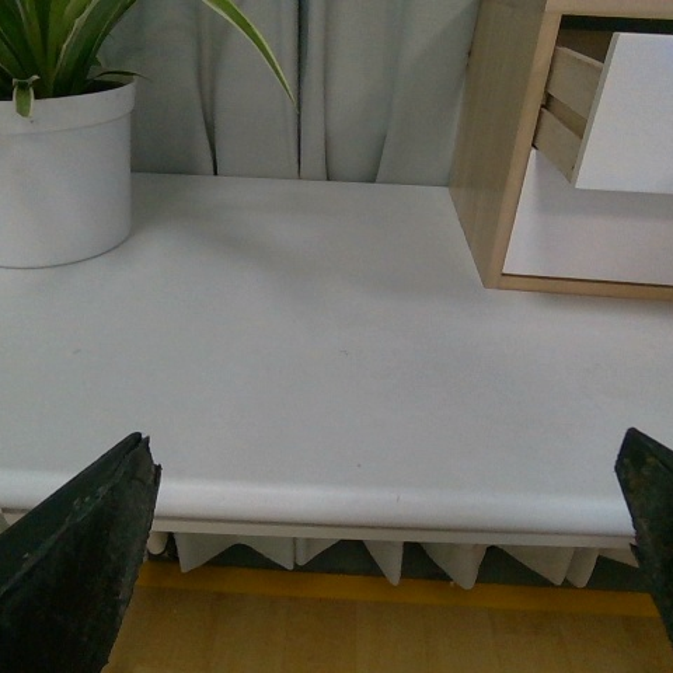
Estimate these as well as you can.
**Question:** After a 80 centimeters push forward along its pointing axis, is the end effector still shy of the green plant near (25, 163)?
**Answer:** nope

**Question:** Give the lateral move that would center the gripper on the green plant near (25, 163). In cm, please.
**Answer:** left 23.3 centimeters

